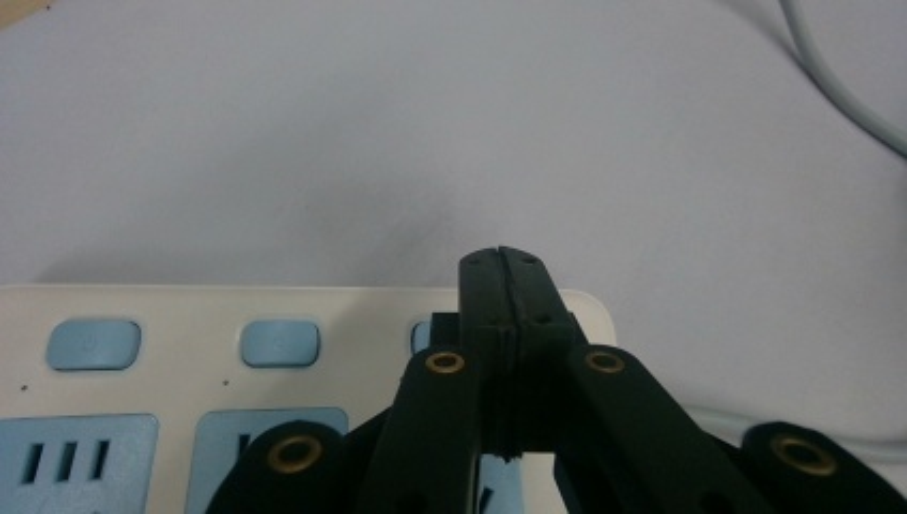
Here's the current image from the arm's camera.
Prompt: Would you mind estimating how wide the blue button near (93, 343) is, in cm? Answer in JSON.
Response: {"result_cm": 1.2}

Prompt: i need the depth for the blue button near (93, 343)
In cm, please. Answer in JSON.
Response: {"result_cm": 10.8}

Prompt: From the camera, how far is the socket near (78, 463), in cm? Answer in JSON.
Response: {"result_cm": 10.0}

